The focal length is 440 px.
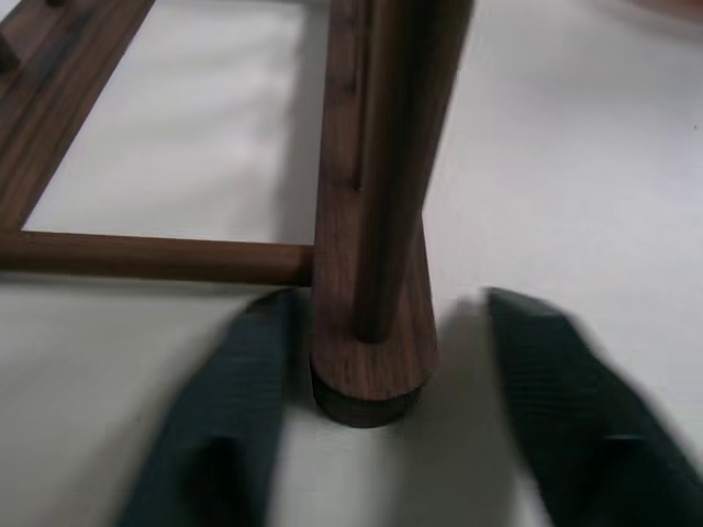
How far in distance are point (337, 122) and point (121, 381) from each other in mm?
84

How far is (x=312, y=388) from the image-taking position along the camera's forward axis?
9.1 cm

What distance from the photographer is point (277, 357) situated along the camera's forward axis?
0.083 meters

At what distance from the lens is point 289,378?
89mm

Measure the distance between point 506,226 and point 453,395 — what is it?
0.170ft

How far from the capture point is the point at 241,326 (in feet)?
0.295

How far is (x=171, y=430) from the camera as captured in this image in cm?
6.7

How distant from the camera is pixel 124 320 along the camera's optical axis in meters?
0.095

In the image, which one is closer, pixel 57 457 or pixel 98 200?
pixel 57 457

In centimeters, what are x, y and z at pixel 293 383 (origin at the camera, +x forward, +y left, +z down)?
(9.2, 1.2, 2.5)

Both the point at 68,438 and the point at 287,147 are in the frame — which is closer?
the point at 68,438

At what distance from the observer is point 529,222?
120mm

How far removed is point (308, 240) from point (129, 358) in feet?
0.156

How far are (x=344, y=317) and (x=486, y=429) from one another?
1.43 inches

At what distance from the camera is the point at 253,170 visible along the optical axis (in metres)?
0.124

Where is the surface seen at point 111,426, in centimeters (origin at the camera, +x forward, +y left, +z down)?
(8.2, 4.5, 3.0)

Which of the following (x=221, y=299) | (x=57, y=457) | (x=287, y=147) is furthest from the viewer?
(x=287, y=147)

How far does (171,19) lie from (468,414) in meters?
0.181

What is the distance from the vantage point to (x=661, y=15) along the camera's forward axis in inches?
7.87

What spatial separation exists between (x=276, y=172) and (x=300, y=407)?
0.219 feet

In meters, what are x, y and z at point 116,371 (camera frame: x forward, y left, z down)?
(0.088, 0.047, 0.021)

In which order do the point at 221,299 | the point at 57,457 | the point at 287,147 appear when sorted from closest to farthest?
the point at 57,457, the point at 221,299, the point at 287,147
